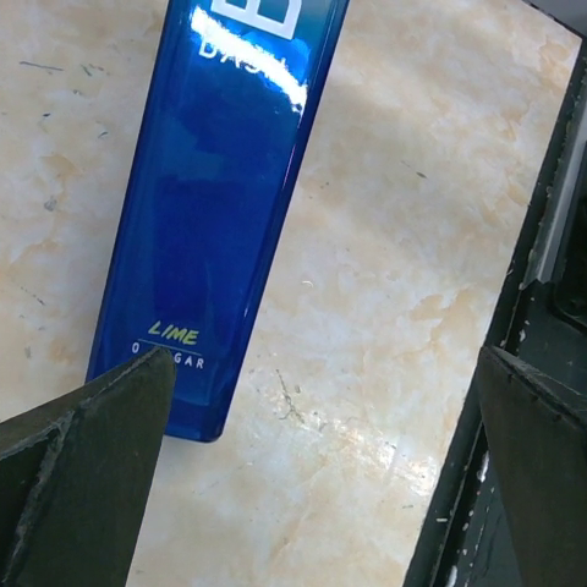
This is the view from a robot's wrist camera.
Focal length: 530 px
Q: Exercise: find the lateral displacement from the fingertips to the bottle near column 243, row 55.
A: left 2.9 cm
Q: How far must the end effector move forward until its tips are level with the bottle?
A: about 10.6 cm
